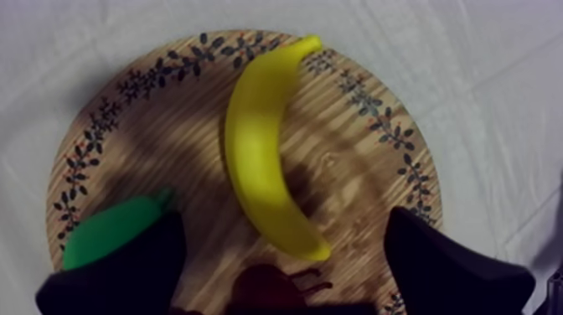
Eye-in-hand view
Point to the board.
359,167
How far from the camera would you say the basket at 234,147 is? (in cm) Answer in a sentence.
I'd need a view that shows the basket, and this one doesn't.
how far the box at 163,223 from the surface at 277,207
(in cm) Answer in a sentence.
I can't see the box here.
Estimate the camera's range to the banana at 260,159. (in cm) Answer in a sentence.
I'd estimate 19.8 cm.
